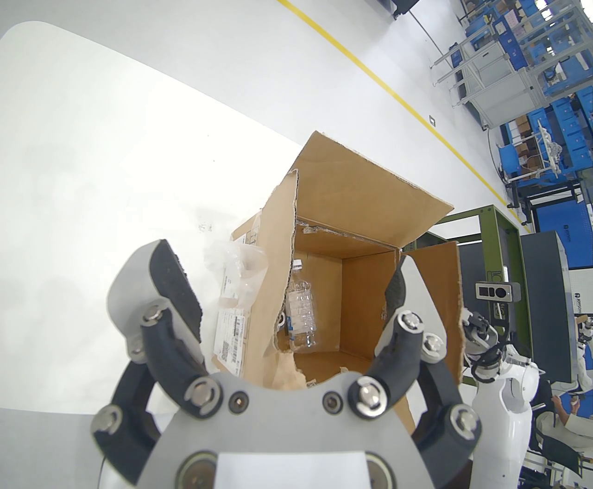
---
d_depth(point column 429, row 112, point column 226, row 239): 82.1 inches.
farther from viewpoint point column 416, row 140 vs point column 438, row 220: Point column 416, row 140.
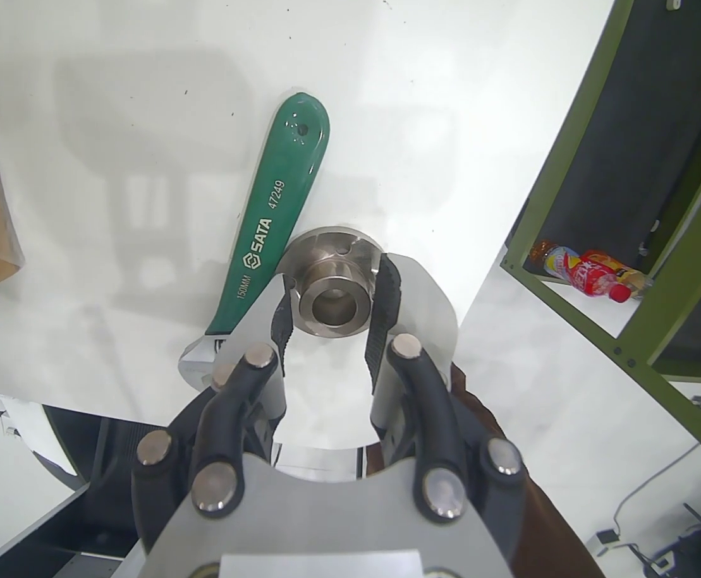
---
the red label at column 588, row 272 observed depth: 22.8 inches.
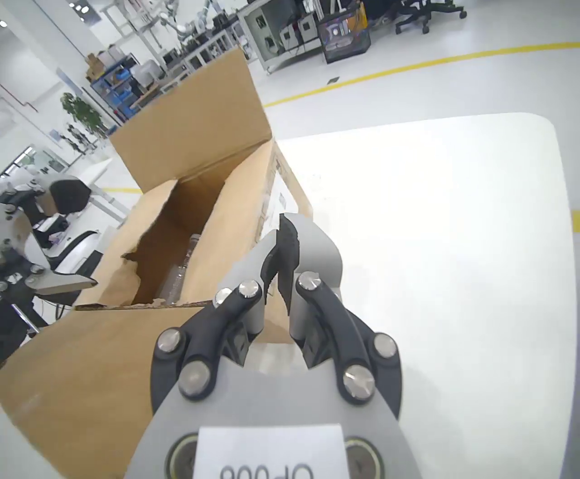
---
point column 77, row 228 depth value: 128.1 inches.
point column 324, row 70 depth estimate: 95.1 inches.
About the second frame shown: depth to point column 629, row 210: 26.0 inches.
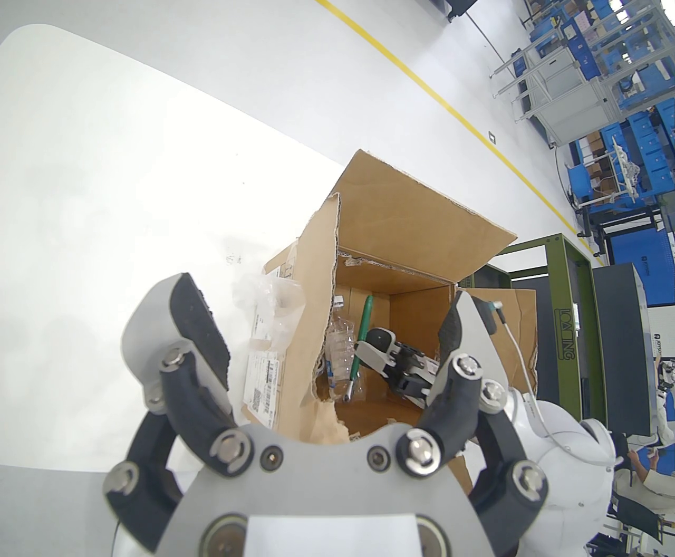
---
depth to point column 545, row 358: 38.9 inches.
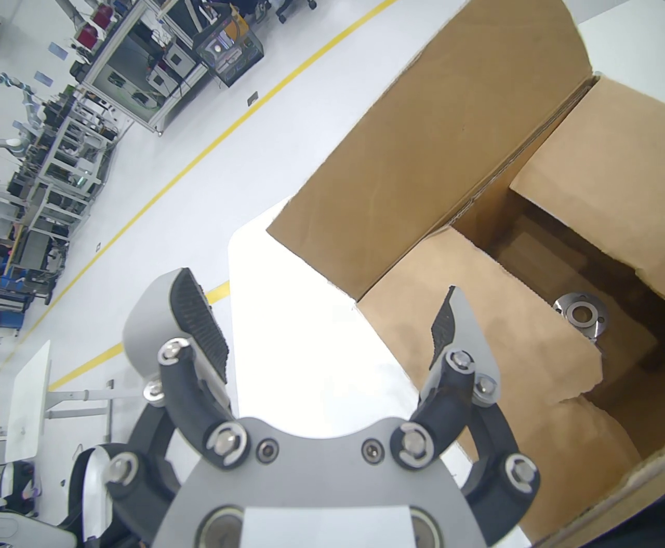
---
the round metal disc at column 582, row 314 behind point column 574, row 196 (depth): 2.7 inches.
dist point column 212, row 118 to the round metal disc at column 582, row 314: 112.8 inches.
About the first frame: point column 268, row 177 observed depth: 19.8 inches.
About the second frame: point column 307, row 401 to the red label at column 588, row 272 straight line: 24.9 inches.
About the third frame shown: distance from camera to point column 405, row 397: 8.1 inches.
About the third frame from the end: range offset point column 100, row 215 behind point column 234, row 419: 118.2 inches.
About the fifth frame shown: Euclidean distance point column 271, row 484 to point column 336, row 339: 15.5 inches.
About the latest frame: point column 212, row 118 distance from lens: 89.5 inches.
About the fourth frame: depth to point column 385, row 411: 16.9 inches.
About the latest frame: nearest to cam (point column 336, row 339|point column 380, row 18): Point column 336, row 339.
